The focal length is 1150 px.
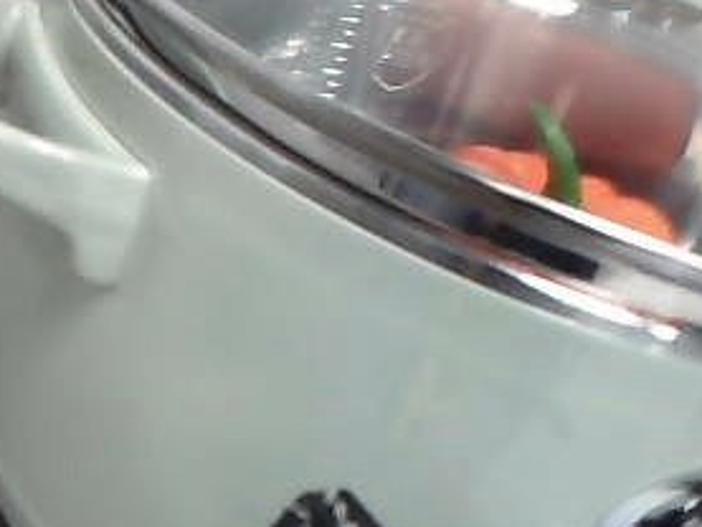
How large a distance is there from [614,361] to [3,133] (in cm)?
10.4

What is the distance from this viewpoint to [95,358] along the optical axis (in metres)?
0.213

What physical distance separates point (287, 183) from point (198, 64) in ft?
0.095

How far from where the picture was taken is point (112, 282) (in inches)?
8.02

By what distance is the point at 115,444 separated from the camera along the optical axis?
214 mm

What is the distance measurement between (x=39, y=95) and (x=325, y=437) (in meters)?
0.085

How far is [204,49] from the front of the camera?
0.193 metres

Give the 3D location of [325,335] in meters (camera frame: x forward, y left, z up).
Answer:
(0.184, 0.004, -0.012)

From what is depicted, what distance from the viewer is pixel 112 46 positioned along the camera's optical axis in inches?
8.10

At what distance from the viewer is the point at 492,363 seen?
17.5cm

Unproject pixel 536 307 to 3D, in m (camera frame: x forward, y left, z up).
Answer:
(0.169, -0.027, -0.007)

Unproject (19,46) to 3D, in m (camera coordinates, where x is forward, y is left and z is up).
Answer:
(0.230, 0.066, 0.043)

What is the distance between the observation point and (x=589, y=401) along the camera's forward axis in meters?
0.174

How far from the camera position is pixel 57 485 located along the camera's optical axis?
22.8cm

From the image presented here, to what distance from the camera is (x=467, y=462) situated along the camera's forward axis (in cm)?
18.2

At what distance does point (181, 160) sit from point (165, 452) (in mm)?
54

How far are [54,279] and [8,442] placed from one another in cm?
4.6
